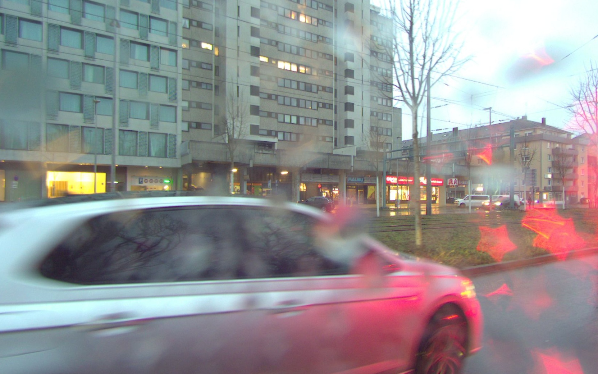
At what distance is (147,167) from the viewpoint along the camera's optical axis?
120 ft

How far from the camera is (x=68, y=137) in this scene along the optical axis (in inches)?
1225

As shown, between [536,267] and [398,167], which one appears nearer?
[536,267]

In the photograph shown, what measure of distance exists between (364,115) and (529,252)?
186 ft

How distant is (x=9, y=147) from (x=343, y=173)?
3604 cm

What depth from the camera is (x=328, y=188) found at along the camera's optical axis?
54823 millimetres

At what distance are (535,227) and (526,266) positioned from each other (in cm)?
866

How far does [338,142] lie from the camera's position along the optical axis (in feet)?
204

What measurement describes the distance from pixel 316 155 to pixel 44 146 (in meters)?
28.3

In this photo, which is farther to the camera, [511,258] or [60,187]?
[60,187]

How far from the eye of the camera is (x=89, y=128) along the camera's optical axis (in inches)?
1271

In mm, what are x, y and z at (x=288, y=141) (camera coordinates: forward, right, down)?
(57178, -1688, -7102)

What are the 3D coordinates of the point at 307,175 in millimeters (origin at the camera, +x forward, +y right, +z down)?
(45592, 1148, -1446)

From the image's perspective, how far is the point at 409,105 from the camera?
26.8 ft

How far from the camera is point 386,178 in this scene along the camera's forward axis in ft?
173

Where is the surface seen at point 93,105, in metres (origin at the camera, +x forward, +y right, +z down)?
(32.14, -19.06, -7.29)

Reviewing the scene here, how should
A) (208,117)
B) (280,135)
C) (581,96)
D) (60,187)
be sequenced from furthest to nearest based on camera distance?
(280,135)
(208,117)
(60,187)
(581,96)

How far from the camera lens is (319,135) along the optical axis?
199ft

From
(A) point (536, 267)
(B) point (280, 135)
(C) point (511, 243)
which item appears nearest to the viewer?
(A) point (536, 267)

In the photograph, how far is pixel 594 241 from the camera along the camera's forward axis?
10.2m

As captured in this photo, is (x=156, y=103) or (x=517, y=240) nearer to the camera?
(x=517, y=240)

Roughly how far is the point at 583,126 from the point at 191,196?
139 ft

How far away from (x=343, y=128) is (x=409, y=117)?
5369 centimetres
